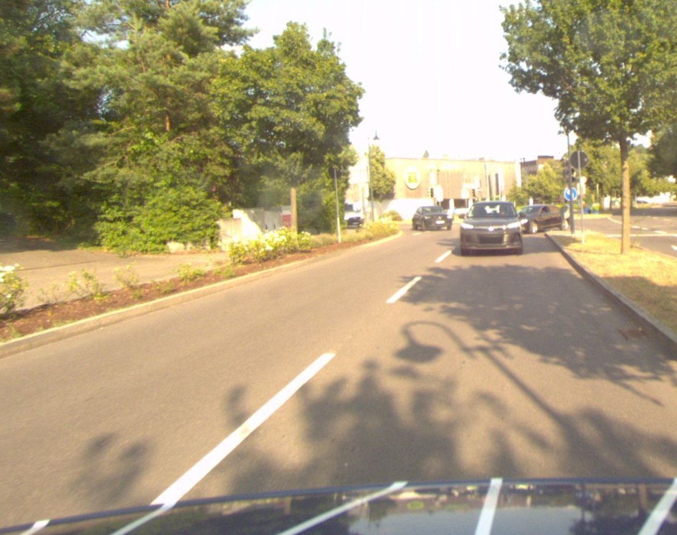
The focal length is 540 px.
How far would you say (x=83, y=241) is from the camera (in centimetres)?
2121

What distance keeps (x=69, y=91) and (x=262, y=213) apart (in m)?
6.75

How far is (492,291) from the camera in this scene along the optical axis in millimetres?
10015

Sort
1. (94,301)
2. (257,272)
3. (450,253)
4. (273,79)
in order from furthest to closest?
(450,253) > (273,79) > (257,272) > (94,301)

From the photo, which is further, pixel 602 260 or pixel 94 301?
pixel 602 260

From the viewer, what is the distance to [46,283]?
1390 cm

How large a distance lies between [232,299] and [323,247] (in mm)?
8386

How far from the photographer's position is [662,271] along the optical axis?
10.1m

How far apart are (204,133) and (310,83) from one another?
4.00 metres

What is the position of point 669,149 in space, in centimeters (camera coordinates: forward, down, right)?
(5085, -1241, 3538)

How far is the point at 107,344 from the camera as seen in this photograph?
27.6ft

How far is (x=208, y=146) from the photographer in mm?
18299

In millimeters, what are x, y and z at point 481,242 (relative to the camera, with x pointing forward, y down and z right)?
(14764, -647, 4017)

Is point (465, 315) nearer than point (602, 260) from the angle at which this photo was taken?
Yes

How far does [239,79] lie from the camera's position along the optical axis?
15.1 meters

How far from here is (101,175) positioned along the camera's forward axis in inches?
687

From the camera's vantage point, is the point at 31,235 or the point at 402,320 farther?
the point at 31,235

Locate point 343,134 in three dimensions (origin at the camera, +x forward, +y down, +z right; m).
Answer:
(18.23, -4.35, 0.28)

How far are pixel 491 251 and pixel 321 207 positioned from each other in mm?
11523

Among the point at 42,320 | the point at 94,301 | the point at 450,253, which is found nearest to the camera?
the point at 42,320

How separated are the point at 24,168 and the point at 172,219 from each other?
828 centimetres

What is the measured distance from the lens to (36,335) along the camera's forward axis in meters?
8.36

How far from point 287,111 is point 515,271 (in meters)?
7.82
